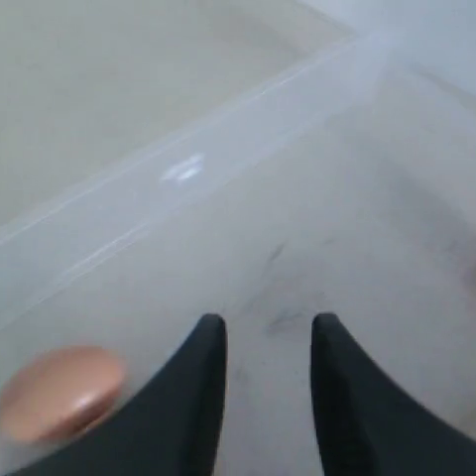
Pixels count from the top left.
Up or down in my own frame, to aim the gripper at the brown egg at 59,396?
down
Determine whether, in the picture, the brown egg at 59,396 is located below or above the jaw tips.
below
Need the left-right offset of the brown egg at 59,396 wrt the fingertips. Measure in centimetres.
left by 10.1
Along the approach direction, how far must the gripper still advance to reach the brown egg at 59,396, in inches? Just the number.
3.6
